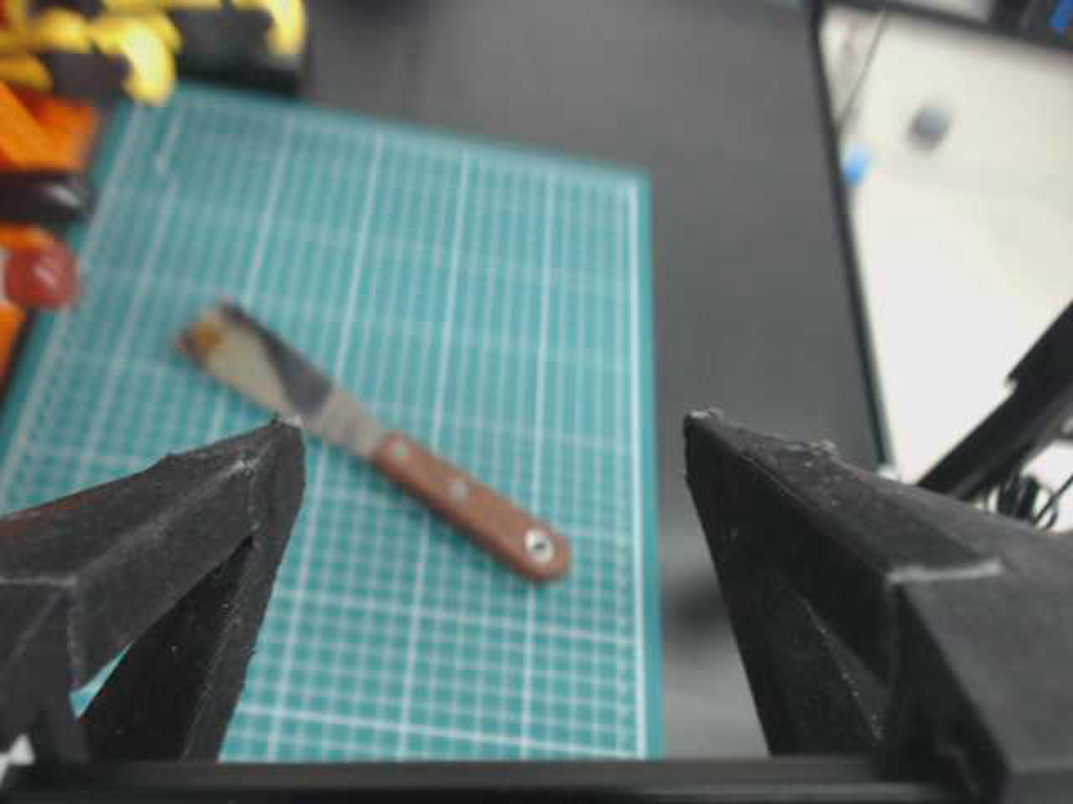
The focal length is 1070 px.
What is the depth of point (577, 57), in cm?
68.5
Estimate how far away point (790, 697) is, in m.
0.13
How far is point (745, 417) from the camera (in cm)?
54.8
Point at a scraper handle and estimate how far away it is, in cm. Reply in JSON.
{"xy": [520, 540], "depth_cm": 46.5}
